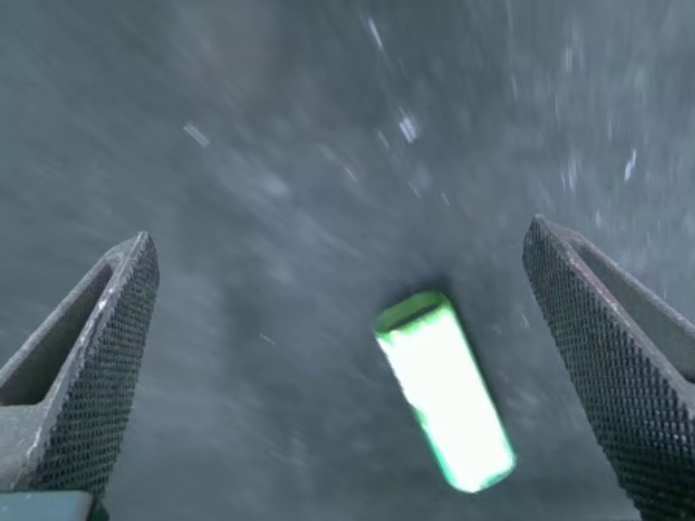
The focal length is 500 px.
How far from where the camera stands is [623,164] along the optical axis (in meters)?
0.217

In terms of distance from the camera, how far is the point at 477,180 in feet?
0.660

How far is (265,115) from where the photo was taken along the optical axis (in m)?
0.174

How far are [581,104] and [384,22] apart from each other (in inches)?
3.39

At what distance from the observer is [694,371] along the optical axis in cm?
8.1

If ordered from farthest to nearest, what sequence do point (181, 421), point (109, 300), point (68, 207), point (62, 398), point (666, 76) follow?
point (666, 76) → point (181, 421) → point (68, 207) → point (109, 300) → point (62, 398)

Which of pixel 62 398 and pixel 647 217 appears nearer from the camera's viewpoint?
pixel 62 398

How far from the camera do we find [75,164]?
0.529 ft

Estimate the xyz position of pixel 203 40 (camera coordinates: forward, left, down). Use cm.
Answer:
(16.4, 4.9, -7.4)

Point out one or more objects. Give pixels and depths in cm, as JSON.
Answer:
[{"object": "pack", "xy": [443, 388], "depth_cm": 19.8}]

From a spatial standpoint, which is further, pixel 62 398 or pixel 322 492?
pixel 322 492

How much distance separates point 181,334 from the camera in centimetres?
18.2

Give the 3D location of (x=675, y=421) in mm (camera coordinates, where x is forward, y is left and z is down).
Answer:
(77, -47, 23)

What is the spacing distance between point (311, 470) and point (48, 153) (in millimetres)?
159

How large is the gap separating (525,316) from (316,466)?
0.109 metres

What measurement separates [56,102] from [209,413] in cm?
12.5

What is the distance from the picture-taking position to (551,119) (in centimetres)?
20.4

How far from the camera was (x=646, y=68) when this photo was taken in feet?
0.686
